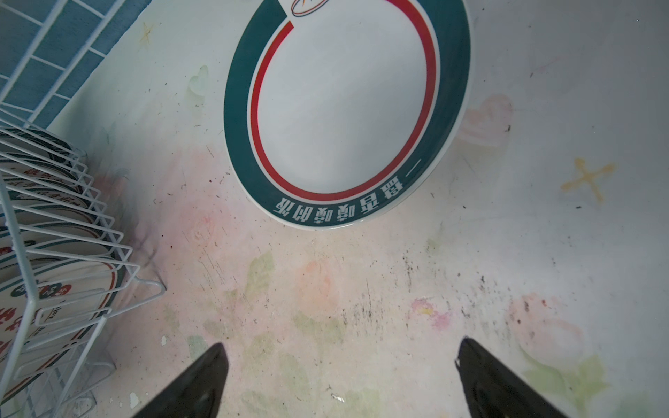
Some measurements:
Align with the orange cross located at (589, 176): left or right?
right
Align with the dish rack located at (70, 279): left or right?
left
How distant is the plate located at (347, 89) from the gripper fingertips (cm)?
18.8 cm
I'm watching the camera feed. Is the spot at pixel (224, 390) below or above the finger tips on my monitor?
below
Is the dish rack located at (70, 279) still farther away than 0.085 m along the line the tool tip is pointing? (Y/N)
Y
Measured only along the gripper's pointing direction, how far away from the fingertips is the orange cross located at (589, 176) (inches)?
2.9 in
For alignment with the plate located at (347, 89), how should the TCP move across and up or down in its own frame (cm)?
right 0.9 cm, then up 9.0 cm
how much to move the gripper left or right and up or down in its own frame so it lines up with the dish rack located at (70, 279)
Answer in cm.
left 27.9 cm, then down 7.5 cm
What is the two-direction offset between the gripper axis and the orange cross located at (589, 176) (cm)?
right 15.0 cm, then up 4.6 cm
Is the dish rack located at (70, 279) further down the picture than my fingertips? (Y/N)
N
